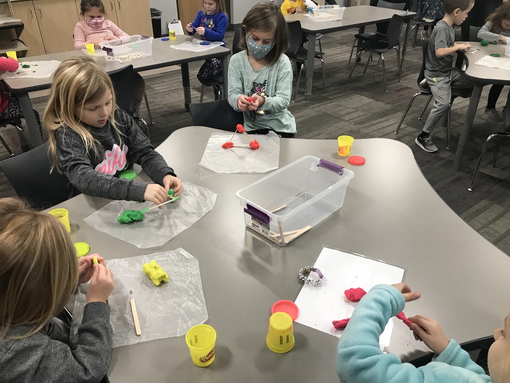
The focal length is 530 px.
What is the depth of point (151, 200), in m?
1.468
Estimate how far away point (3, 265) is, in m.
1.000
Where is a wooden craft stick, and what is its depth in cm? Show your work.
Position in the image: (135, 317)
Opposite edges: (131, 298), (139, 334)
Apparent size = √((139 − 131)² + (334 − 298)²) = 37 px
Real size ≈ 8.1 cm
Depth = focal length × real size ÷ apparent size = 530 × 8.1 ÷ 37 = 116.0 cm
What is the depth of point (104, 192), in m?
1.503
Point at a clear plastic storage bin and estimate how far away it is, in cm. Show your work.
Position in the image: (294, 198)
Opposite edges: (245, 222), (351, 171)
Apparent size = √((351 − 245)² + (222 − 171)²) = 118 px
Real size ≈ 33.8 cm
Depth = focal length × real size ÷ apparent size = 530 × 33.8 ÷ 118 = 151.8 cm
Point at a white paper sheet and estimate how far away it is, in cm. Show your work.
Position in the image: (151, 298)
Opposite edges: (73, 318), (200, 285)
Apparent size = √((200 − 73)² + (318 − 285)²) = 131 px
Real size ≈ 30.1 cm
Depth = focal length × real size ÷ apparent size = 530 × 30.1 ÷ 131 = 121.8 cm
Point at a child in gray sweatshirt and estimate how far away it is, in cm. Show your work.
Position in the image: (100, 137)
Opposite edges: (55, 74), (156, 204)
Apparent size = √((156 − 55)² + (204 − 74)²) = 165 px
Real size ≈ 49.5 cm
Depth = focal length × real size ÷ apparent size = 530 × 49.5 ÷ 165 = 159.0 cm
